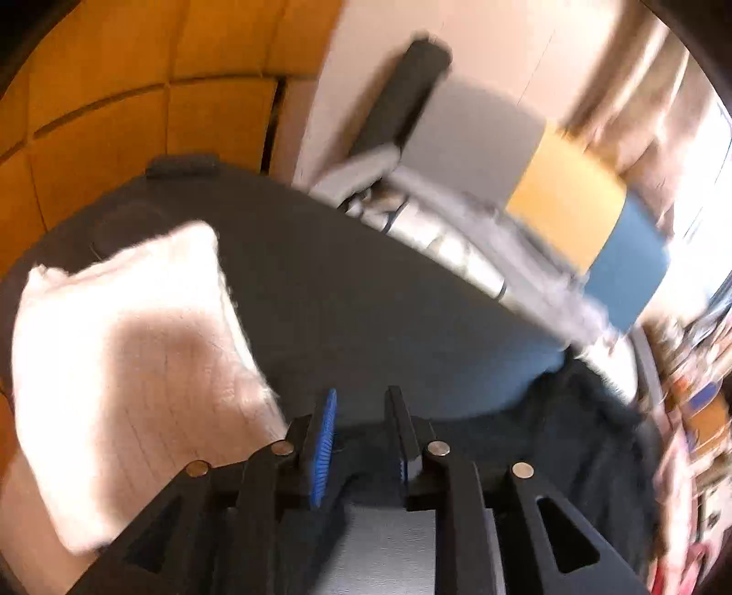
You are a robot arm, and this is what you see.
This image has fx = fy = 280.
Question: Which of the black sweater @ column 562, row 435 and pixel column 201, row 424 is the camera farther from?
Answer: the black sweater @ column 562, row 435

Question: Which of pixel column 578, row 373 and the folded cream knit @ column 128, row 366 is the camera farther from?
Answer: pixel column 578, row 373

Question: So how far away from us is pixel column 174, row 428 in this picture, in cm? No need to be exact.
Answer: roughly 15 cm

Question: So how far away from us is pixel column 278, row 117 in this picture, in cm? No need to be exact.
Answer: roughly 79 cm

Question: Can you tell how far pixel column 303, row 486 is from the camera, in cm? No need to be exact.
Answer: roughly 6 cm

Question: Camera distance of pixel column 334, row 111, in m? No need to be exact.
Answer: roughly 0.94 m

